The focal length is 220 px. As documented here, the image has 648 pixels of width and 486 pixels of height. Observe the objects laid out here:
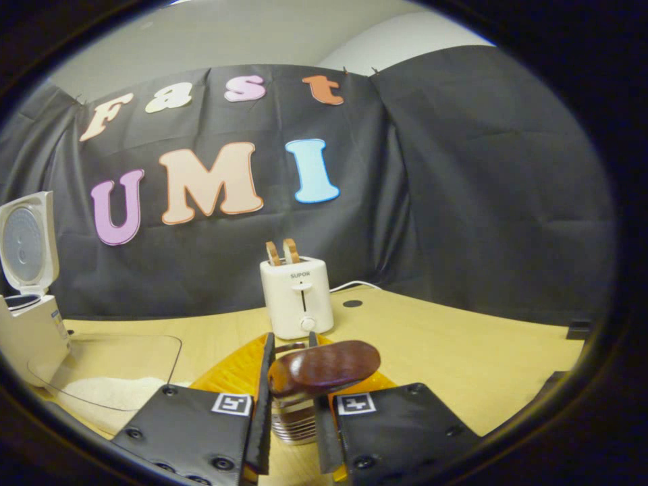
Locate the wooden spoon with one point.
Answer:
(327, 368)

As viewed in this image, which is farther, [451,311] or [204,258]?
[204,258]

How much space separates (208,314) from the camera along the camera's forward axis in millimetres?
630

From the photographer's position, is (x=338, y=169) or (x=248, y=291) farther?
(x=338, y=169)

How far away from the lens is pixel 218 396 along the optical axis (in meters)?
0.058

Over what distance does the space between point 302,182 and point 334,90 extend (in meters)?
0.696

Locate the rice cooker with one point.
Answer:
[27, 331]

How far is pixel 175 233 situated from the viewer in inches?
23.66

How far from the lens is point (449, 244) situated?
797 millimetres

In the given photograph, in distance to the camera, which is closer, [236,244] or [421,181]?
[236,244]

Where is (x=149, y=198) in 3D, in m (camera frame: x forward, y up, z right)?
(0.560, 0.188, -0.601)

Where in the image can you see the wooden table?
(468,351)

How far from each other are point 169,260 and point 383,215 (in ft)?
2.676

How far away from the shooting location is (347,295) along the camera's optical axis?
0.677 metres

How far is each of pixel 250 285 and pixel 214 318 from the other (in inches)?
7.61

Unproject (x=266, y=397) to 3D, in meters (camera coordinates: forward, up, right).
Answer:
(0.069, -0.077, -0.022)

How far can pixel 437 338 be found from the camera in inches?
12.69

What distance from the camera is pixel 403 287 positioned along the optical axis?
0.865m

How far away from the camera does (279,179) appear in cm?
74.5

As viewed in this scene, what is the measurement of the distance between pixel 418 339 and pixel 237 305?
1.908 feet

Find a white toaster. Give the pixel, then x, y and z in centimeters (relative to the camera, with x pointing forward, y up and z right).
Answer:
(298, 297), at (37.2, -11.0, -4.5)

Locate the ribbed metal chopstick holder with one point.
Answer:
(293, 418)
